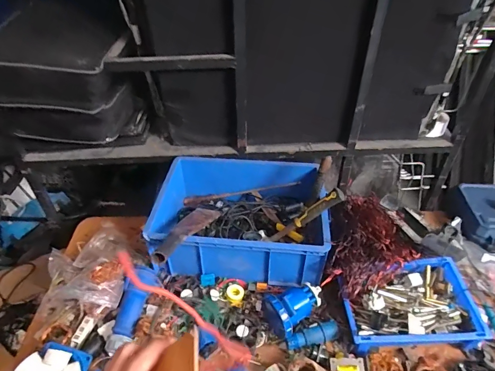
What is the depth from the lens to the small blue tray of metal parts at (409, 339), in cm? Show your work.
Edge pixels: (343, 307), (478, 307)
True span across the view ≈ 33.7 cm
Apparent span = 478 − 343 = 135 px
Focal length ≈ 350 px
Depth = focal length × true span ÷ apparent span = 350 × 33.7 ÷ 135 = 87.4 cm
